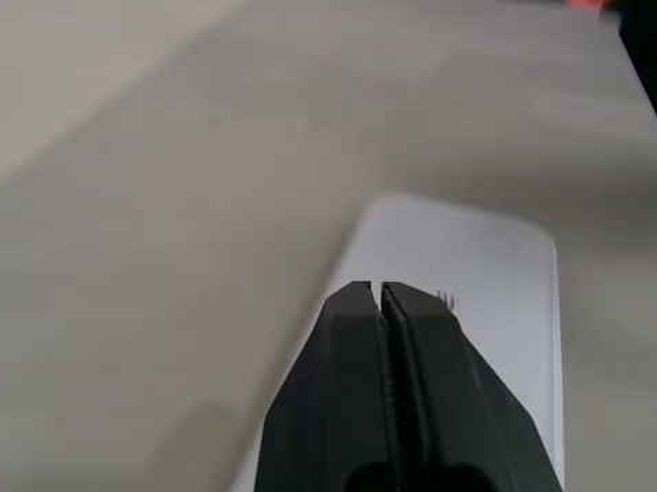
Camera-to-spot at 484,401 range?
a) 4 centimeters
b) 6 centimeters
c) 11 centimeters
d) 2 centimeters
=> b
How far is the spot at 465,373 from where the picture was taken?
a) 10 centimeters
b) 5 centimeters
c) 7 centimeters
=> c
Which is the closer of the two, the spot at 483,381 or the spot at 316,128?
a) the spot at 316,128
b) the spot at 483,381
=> b
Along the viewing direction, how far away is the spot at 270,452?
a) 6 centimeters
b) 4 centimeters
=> a
